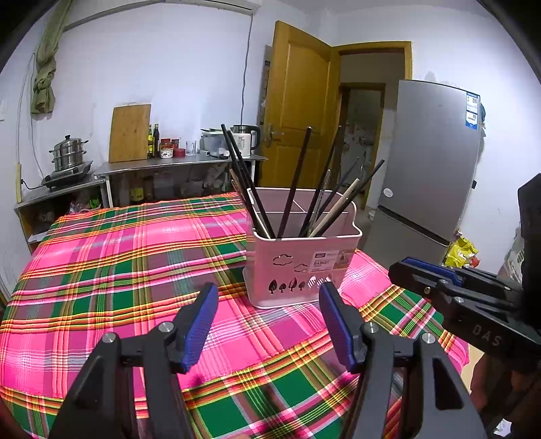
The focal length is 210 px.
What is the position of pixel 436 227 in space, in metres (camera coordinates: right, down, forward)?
(0.839, -0.022, 0.783)

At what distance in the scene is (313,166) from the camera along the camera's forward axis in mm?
1904

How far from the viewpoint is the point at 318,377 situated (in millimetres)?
181

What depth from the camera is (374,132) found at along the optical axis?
3000 mm

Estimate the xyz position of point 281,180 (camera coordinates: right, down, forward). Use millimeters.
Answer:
(119, -443, 1742)

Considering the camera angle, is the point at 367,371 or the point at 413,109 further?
the point at 413,109

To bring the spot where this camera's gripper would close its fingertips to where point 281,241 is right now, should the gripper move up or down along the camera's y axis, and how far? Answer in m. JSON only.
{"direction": "up", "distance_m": 0.024}

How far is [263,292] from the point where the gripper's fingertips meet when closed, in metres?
0.142

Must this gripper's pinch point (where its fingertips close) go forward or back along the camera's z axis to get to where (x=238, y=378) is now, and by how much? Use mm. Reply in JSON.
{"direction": "forward", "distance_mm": 45}

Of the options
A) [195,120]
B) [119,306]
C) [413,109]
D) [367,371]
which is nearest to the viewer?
[367,371]

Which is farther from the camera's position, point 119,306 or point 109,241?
point 109,241

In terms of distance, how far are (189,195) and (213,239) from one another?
1253 millimetres

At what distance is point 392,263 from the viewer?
103.5 centimetres

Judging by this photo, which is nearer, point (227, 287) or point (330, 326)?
point (330, 326)

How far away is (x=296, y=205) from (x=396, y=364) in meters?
0.259

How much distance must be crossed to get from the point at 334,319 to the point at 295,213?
19.2cm

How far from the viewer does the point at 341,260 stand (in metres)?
0.270

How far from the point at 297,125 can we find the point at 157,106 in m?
1.157

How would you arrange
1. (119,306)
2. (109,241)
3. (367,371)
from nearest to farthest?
(367,371)
(119,306)
(109,241)

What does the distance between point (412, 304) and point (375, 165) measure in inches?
112.50

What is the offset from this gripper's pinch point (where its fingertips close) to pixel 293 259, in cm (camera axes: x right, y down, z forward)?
(3.2, -0.3, 11.6)

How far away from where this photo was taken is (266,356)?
20.4 cm

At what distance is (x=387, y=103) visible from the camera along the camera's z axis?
2.084 meters

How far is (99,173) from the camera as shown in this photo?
877mm

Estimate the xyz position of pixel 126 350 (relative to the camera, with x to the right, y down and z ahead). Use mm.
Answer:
(-57, 48, 60)

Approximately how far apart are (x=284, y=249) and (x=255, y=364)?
13.5 cm

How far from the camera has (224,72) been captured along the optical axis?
134.3cm
